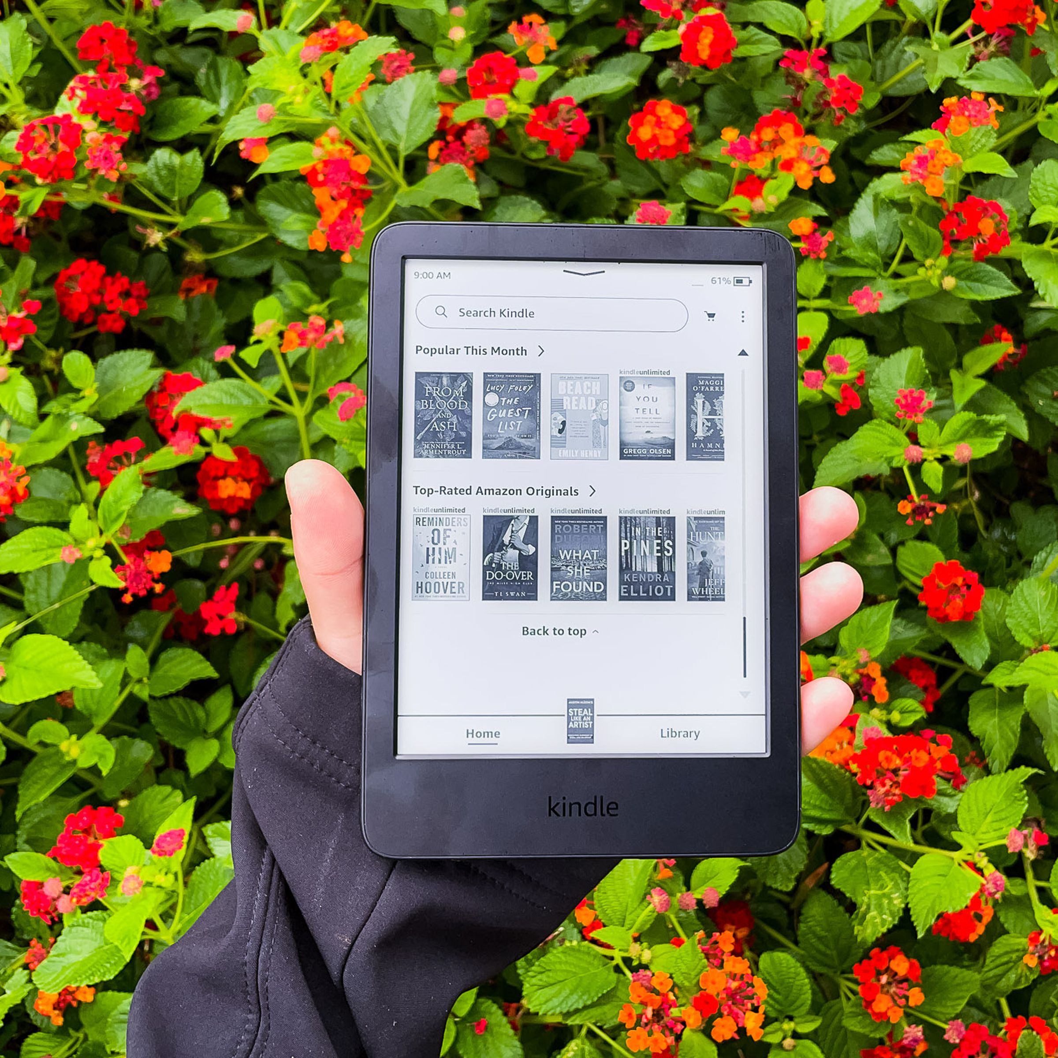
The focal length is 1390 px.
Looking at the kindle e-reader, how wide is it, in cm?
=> 10.8
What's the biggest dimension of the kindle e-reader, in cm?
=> 15.7
